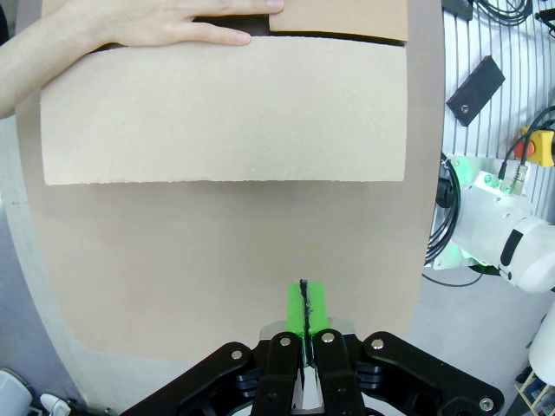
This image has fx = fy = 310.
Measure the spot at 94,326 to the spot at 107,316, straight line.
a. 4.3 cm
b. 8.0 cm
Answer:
a.
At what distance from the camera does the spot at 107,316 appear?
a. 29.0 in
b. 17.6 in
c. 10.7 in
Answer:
b.
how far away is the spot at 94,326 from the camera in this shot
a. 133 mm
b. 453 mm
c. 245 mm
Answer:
b.
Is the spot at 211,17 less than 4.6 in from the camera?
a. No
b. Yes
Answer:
a.
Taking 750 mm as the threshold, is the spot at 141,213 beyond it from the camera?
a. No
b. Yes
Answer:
a.
